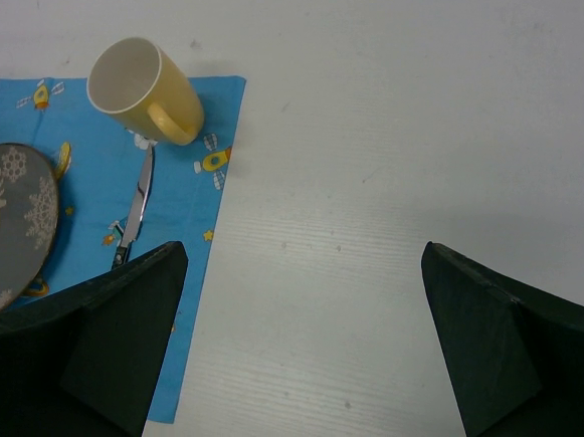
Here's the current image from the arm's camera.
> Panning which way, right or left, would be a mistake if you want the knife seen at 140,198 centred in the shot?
right
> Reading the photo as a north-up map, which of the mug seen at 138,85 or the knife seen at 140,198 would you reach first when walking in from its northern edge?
the mug
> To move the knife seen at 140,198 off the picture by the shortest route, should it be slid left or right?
left
